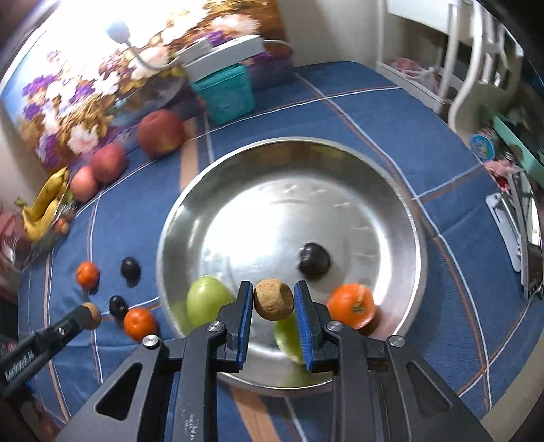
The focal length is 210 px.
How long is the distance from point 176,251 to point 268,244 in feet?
0.298

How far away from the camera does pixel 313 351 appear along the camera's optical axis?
70 millimetres

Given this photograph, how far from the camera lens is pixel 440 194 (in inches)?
7.23

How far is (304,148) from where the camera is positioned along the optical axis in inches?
8.10

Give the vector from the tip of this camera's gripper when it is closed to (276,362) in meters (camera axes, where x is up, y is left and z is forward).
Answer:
(-0.067, -0.003, 0.015)

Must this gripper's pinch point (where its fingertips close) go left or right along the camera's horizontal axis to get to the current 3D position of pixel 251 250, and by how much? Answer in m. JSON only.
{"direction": "left", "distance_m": 0.021}

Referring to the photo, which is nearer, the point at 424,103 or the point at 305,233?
the point at 305,233

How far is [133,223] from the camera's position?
240 millimetres

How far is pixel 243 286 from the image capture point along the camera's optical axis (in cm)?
11.4

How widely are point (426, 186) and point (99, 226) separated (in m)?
0.473

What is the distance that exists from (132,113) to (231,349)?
42.0cm

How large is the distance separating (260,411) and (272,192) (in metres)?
0.217

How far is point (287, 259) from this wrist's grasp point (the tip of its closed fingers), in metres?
0.063

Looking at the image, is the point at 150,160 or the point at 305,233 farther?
the point at 150,160

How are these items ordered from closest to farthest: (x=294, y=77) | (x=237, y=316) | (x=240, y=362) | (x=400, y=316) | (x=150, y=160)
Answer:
1. (x=240, y=362)
2. (x=237, y=316)
3. (x=400, y=316)
4. (x=150, y=160)
5. (x=294, y=77)

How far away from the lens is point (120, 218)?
25.0 cm

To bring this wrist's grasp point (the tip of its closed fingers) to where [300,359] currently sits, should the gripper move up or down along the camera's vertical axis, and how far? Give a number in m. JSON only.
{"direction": "down", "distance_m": 0.051}

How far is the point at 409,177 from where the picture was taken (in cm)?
20.0

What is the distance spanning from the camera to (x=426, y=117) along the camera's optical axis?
9.53 inches

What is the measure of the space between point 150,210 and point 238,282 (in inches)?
6.28

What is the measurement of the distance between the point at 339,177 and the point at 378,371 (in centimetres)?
18.3

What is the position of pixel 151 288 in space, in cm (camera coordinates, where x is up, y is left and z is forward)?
(-6.1, 13.2, 19.7)

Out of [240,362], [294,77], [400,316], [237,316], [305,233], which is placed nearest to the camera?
[240,362]

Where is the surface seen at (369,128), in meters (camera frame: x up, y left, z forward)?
(0.147, -0.137, 0.242)

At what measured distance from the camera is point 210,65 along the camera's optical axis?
21.0 cm

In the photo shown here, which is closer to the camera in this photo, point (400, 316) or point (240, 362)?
point (240, 362)

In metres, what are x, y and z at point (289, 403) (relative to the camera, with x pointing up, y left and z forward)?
(-0.143, -0.015, 0.131)
